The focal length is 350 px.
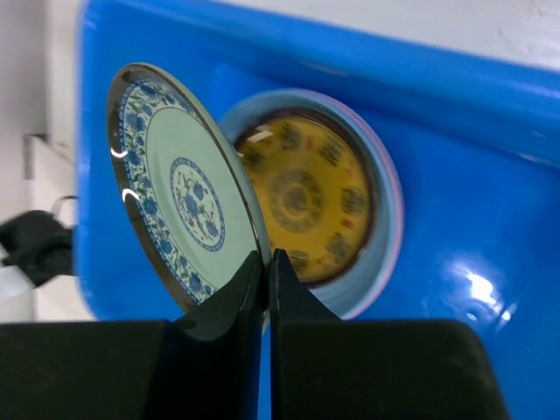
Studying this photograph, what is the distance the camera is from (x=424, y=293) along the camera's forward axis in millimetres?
273

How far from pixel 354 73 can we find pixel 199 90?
0.760ft

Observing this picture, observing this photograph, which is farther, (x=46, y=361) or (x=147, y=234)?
(x=147, y=234)

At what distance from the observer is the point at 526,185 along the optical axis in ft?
0.724

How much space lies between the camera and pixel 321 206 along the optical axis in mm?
280

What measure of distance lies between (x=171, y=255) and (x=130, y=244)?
0.170 meters

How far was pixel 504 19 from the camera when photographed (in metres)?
0.211

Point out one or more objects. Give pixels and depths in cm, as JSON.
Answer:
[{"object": "amber-yellow plate", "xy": [306, 197], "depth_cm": 28.8}]

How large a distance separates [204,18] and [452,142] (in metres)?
0.178

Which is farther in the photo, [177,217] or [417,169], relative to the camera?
[417,169]

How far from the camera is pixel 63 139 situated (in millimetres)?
566

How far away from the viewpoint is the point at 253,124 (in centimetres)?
29.3

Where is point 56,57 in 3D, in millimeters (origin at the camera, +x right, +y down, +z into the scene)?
(-344, -237, 522)

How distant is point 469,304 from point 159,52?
321 mm

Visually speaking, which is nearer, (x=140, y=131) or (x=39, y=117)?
(x=140, y=131)

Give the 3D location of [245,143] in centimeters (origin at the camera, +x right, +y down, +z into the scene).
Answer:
(-3.2, -6.0, 30.5)

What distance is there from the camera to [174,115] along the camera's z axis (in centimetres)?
16.6

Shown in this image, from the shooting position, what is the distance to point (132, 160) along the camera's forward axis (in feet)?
0.708
